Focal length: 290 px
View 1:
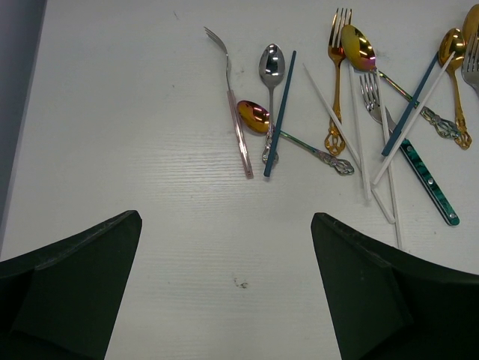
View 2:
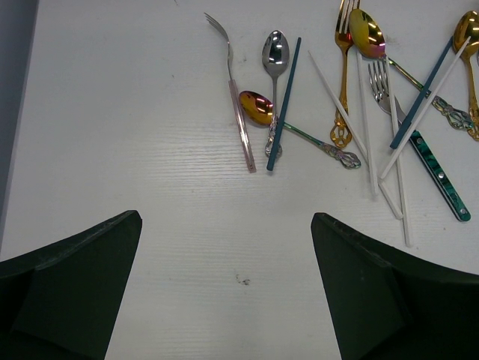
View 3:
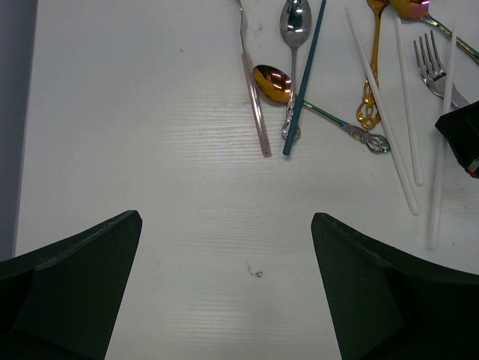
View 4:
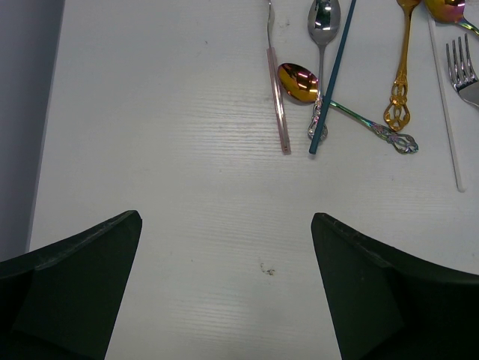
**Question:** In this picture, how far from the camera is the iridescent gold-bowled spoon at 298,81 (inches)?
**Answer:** The depth of the iridescent gold-bowled spoon at 298,81 is 11.9 in.

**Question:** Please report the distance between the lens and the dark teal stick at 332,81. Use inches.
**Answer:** Measured from the camera, the dark teal stick at 332,81 is 12.1 in away.

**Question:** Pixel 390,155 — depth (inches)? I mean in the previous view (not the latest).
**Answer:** Measured from the camera, pixel 390,155 is 11.8 in away.

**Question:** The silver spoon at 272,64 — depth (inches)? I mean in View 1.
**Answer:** The silver spoon at 272,64 appears at a camera distance of 14.8 in.

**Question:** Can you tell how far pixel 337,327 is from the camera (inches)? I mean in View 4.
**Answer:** By my estimate, pixel 337,327 is 4.5 in from the camera.

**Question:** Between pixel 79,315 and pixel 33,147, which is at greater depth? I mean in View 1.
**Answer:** As for pixel 79,315 and pixel 33,147, the farther away is pixel 33,147.

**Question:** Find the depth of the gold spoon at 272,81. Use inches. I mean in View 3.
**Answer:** By my estimate, the gold spoon at 272,81 is 12.0 in from the camera.

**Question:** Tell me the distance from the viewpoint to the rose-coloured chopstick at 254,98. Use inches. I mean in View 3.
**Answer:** The camera sees the rose-coloured chopstick at 254,98 at a depth of 12.6 in.

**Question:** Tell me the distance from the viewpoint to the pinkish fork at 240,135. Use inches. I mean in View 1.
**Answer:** The camera sees the pinkish fork at 240,135 at a depth of 14.4 in.

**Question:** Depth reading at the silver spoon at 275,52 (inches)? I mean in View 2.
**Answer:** The z-distance from the camera to the silver spoon at 275,52 is 14.1 in.

